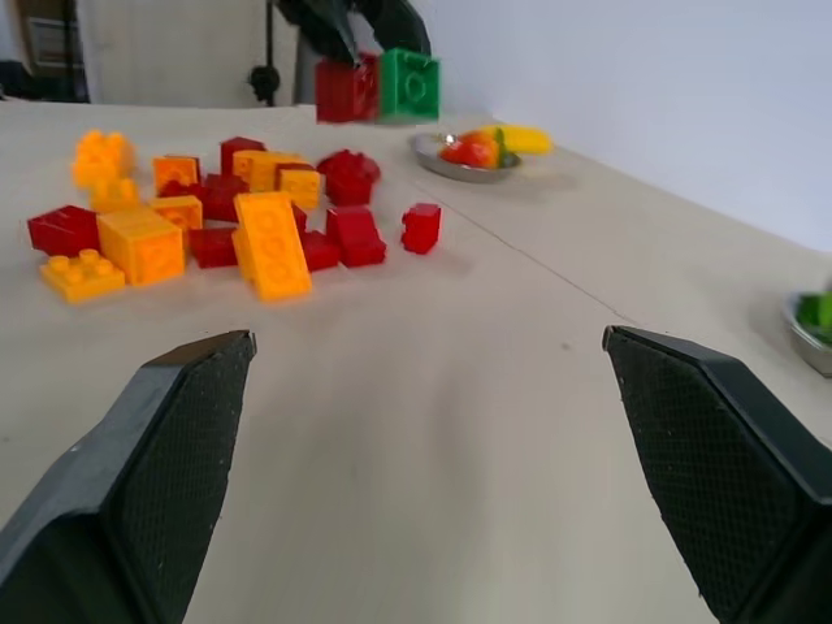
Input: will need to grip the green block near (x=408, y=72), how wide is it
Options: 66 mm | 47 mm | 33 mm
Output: 33 mm
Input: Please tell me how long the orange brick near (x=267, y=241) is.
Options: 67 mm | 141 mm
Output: 67 mm
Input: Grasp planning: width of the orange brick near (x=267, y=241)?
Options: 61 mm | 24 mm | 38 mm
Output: 38 mm
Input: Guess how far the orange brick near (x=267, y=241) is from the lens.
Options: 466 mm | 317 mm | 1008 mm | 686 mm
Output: 317 mm
